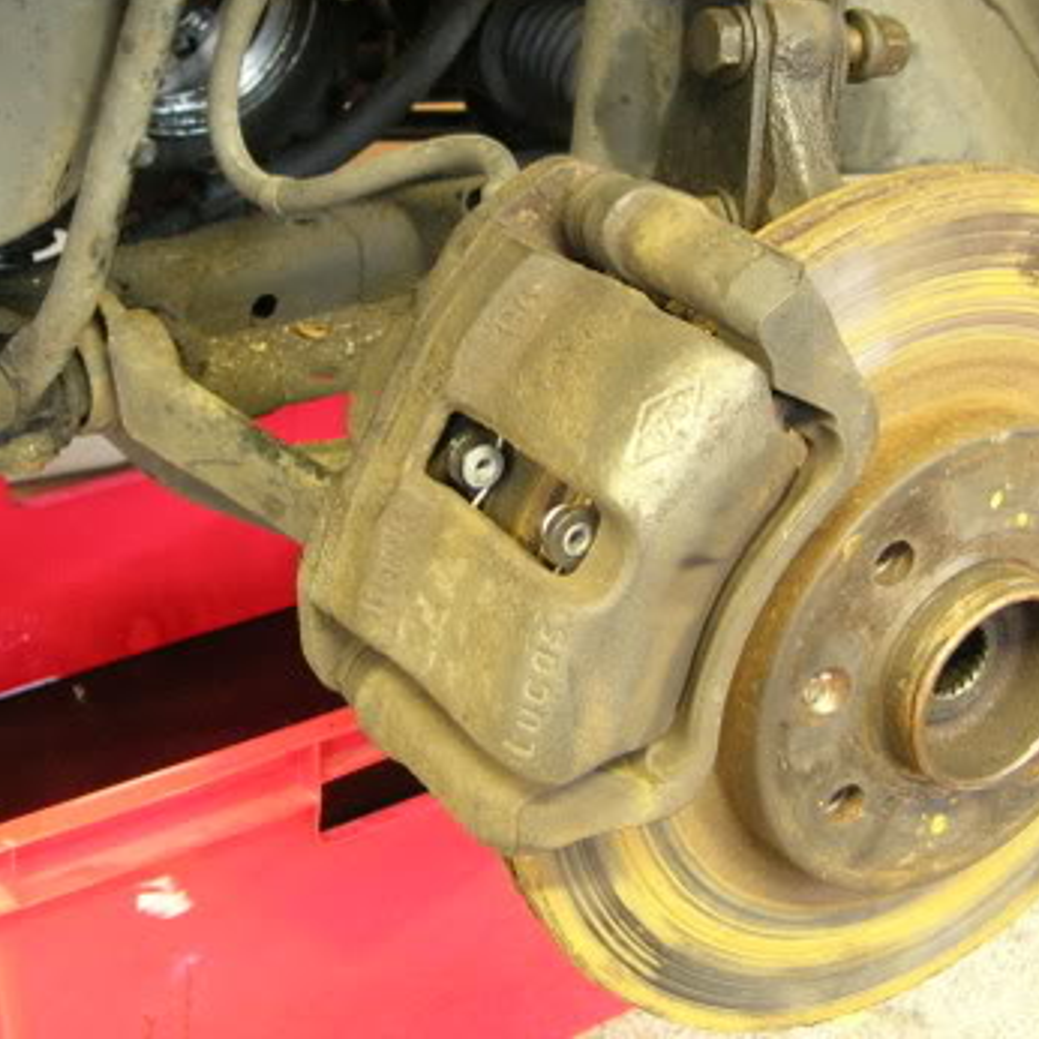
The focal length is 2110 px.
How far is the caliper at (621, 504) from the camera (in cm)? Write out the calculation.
Opposite edges: (721, 214), (426, 790)
Real span ≈ 16.9 cm
Span in the image = √((721 - 426)² + (790 - 214)²) = 647 px
Distance from the camera = focal length · real span / span in the image = 2110 · 16.9 / 647 = 55.1 cm
